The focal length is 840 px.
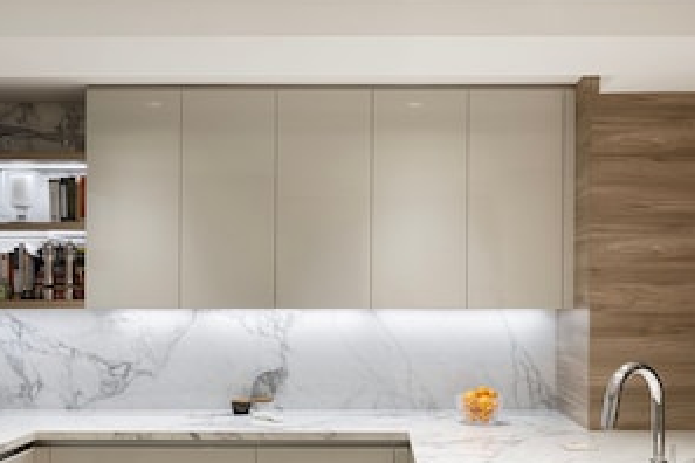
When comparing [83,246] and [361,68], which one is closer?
[361,68]

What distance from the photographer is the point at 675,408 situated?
3539 mm

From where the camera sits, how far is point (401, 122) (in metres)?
3.88

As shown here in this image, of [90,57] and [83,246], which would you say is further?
[83,246]

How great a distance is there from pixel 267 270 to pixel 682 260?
6.00 ft

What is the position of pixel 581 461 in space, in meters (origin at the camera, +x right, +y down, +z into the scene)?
(0.80, 0.79, 2.79)

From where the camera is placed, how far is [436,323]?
417 cm

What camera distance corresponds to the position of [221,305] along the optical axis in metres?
3.86

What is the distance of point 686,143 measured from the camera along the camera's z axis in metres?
3.60

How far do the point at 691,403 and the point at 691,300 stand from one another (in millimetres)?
448

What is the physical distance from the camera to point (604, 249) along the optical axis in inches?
141

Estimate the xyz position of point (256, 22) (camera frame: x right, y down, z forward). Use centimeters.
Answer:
(-31, -71, 301)

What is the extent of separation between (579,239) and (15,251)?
259 centimetres

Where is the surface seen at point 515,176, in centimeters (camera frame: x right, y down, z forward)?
(77, -25, 384)

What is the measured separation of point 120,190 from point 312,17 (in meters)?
1.39

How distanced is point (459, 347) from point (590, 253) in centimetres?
89

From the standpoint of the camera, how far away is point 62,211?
402 centimetres

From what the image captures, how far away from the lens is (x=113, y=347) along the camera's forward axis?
4.22 metres

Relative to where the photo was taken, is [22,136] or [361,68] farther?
[22,136]

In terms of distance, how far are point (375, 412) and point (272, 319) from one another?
69cm

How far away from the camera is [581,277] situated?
3700 mm
